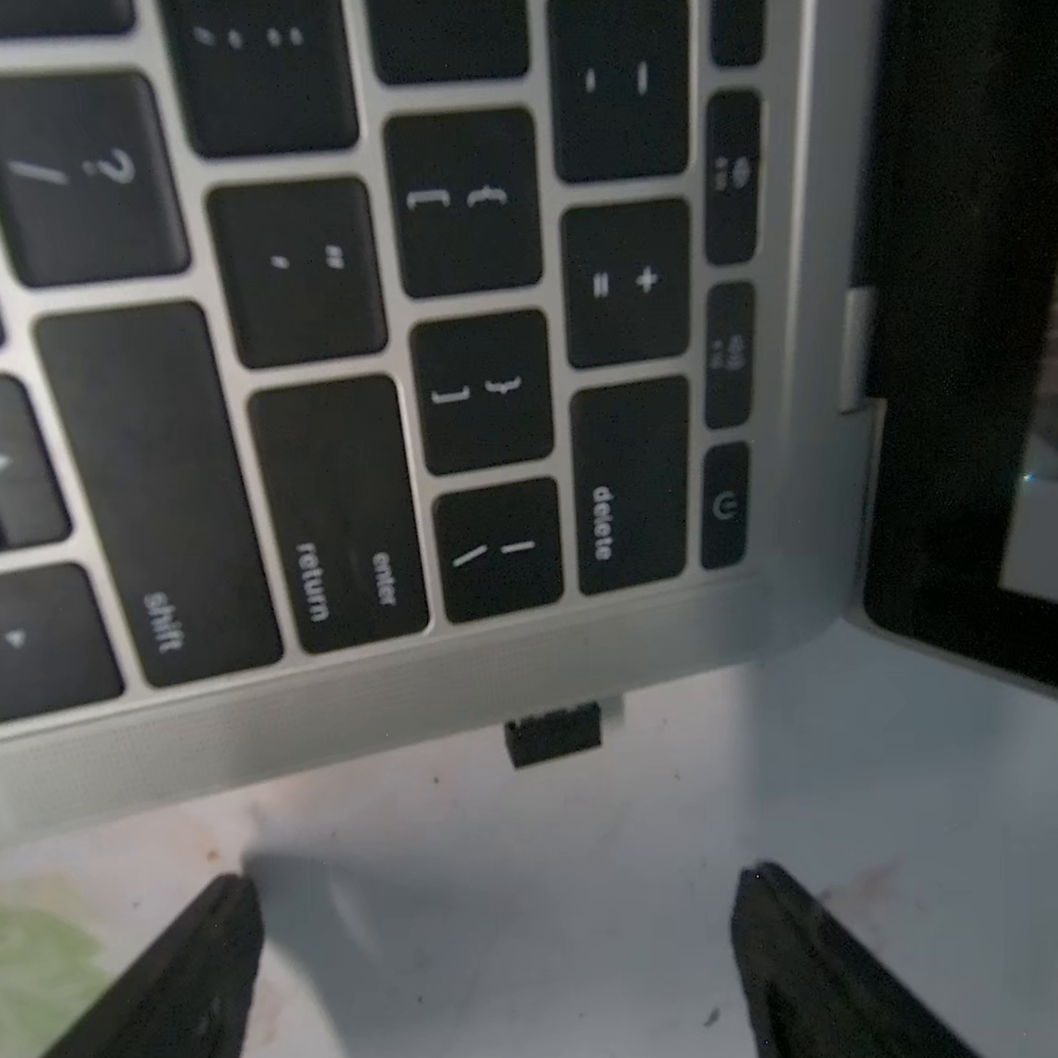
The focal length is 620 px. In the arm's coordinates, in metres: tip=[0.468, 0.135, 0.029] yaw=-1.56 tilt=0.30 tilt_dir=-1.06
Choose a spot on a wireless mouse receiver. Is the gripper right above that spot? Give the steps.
Wireless mouse receiver: at (554, 728)
Spot straight below the gripper: (465, 835)
Error right in the image ≈ 0.013 m
Error up in the image ≈ 0.022 m
Image right, in the arm's axes = (cos(yaw), sin(yaw)) = (cos(-1.56), sin(-1.56)) = (0.011, -1.000)
Image up, in the arm's axes = (-sin(yaw), cos(yaw)) = (1.000, 0.011)
Move = error right × image right + error up × image up = 0.013 × (0.011, -1.000) + 0.022 × (1.000, 0.011) = (0.022, -0.013) m
Target = tip + move = (0.468, 0.135) + (0.022, -0.013) = (0.490, 0.122) m
Distance to move = √(0.022² + (-0.013)²) = 0.026 m
Lined up (within 0.02 m)? 0.026 ≥ 0.02, so no
